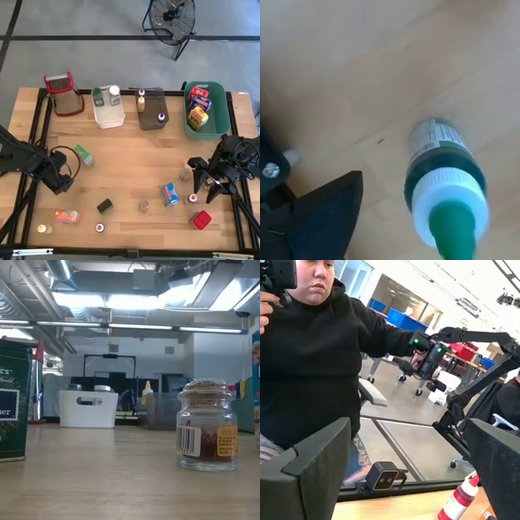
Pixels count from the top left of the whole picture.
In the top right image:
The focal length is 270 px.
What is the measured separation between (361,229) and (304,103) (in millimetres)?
103

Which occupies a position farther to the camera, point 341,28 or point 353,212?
point 341,28

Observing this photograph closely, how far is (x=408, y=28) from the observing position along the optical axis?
6.59 inches

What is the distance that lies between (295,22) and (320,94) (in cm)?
4.6

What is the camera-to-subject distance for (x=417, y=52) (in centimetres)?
17.0

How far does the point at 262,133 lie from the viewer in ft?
0.563

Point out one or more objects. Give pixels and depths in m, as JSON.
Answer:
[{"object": "green-capped bottle", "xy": [443, 188], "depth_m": 0.087}]

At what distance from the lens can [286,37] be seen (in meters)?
0.178

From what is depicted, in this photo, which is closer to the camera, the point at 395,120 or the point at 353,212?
the point at 353,212

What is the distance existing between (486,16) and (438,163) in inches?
4.30

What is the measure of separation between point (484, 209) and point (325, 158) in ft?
0.439

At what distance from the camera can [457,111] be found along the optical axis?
17.6 centimetres

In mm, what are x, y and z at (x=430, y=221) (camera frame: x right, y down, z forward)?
(13, 30, 85)

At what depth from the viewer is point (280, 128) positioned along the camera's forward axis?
0.635 feet

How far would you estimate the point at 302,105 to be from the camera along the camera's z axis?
18.8cm

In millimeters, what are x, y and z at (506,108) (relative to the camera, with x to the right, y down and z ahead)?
(79, -15, 172)

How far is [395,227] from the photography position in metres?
0.204

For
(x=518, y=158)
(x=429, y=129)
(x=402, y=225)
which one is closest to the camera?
(x=429, y=129)
